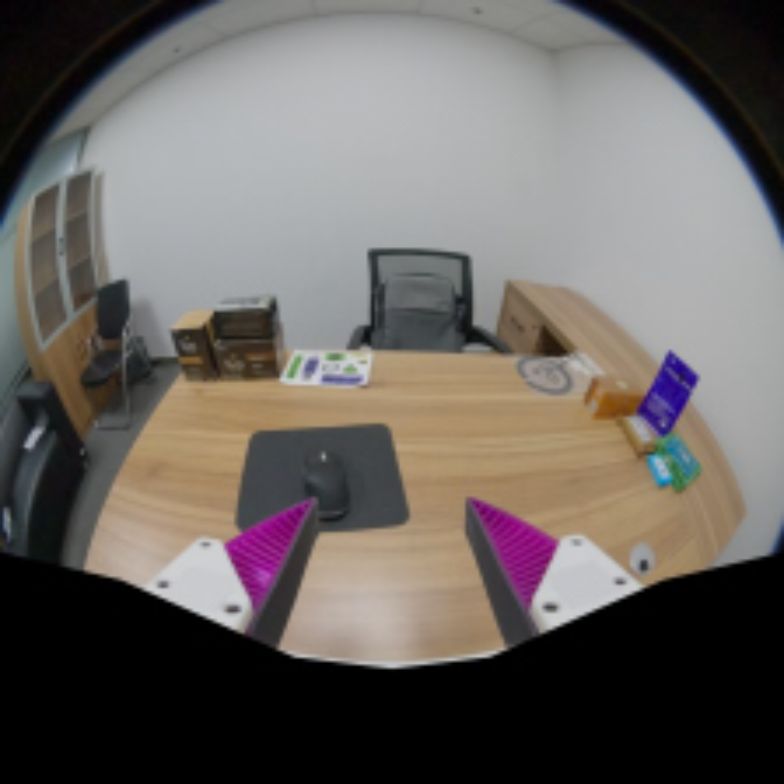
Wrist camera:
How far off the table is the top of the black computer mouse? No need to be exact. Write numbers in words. Thirty-six millimetres
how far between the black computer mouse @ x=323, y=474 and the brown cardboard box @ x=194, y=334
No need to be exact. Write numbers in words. Four hundred twenty-eight millimetres
